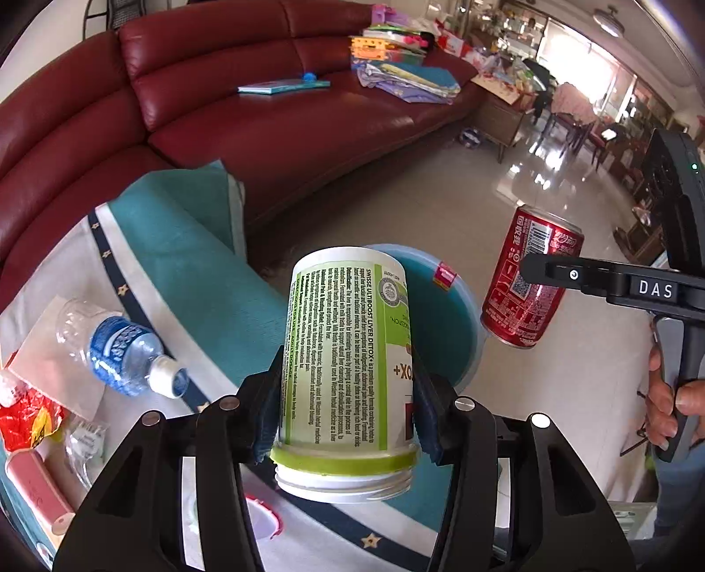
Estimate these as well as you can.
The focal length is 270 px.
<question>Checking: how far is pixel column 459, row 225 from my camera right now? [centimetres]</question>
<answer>107.5 centimetres.</answer>
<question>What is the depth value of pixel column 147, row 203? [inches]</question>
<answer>12.4 inches.</answer>
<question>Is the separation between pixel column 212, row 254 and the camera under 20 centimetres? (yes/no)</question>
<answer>No.</answer>
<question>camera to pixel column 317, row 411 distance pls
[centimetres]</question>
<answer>7.2 centimetres.</answer>
